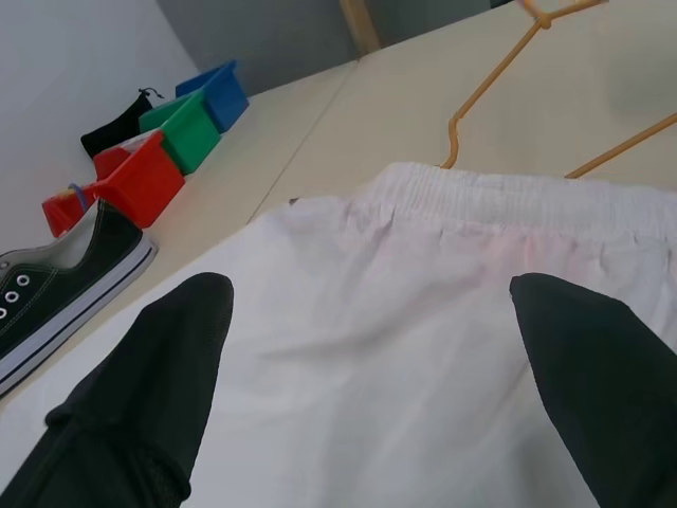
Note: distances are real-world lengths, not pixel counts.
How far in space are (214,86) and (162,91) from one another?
20.2 centimetres

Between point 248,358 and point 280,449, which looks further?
point 248,358

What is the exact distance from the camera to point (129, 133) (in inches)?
27.81

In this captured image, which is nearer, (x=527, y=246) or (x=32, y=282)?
(x=527, y=246)

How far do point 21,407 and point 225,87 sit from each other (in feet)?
1.82

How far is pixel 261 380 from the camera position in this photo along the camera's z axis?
0.23 metres

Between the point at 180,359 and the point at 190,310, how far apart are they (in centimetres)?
1.0

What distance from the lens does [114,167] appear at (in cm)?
59.8

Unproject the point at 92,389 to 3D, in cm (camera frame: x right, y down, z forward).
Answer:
(-3.6, 2.0, 6.1)

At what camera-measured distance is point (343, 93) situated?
1.904 feet

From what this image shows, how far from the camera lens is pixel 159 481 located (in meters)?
0.07

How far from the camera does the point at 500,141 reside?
32.4 centimetres

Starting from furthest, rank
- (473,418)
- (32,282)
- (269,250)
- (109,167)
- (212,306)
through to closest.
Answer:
(109,167)
(32,282)
(269,250)
(473,418)
(212,306)

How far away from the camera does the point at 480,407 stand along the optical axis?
6.72 inches

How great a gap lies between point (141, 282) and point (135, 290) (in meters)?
0.01

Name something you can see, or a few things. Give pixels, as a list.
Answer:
- gathered waistband (497,195)

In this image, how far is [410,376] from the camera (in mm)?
193

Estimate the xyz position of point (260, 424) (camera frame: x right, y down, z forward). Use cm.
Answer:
(-3.9, 8.4, 20.9)
